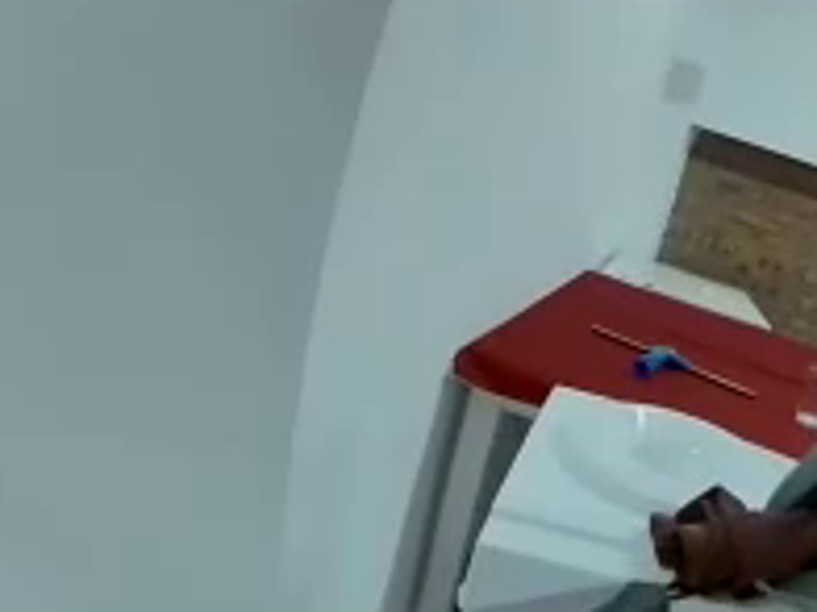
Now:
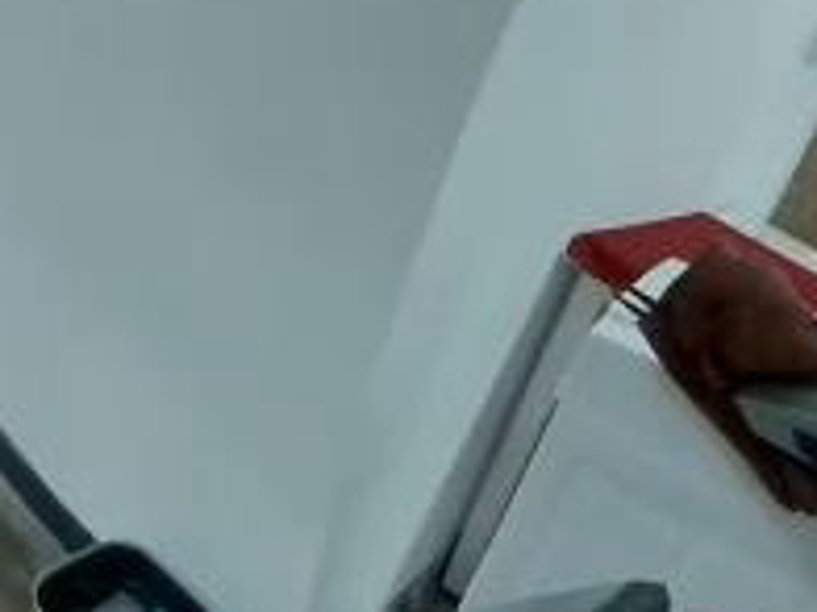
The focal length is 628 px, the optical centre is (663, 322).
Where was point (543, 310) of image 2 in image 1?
[441, 431]
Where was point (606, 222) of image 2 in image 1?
[490, 324]
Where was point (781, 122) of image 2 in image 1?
[650, 162]
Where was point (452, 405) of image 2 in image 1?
[368, 553]
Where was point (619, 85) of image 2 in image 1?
[473, 199]
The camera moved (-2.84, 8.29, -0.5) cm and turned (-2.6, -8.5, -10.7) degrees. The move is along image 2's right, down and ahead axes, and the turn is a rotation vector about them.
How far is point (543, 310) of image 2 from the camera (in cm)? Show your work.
In image 1: (441, 431)
Lens distortion: small
Corrected for the turn = (441, 431) rotated by (2.6, 8.5, 10.7) degrees = (529, 366)
Parallax in y = 366 - 310 = 56 px
Pixels from centre = 366 - 322 = 44 px
Depth = (focal length · move down - pixels from centre · move ahead) / parallax = (628 · 8.29 - 44 · (-0.5)) / 56 = (5206.12 - (-22)) / 56 = 5228.12 / 56 = 93.4 cm
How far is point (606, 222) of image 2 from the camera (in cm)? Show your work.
In image 1: (490, 324)
Lens distortion: small
Corrected for the turn = (490, 324) rotated by (2.6, 8.5, 10.7) degrees = (591, 273)
Parallax in y = 273 - 222 = 51 px
Pixels from centre = 273 - 322 = -49 px
Depth = (focal length · move down - pixels from centre · move ahead) / parallax = (628 · 8.29 - (-49) · (-0.5)) / 51 = (5206.12 - 24.5) / 51 = 5181.62 / 51 = 101.6 cm
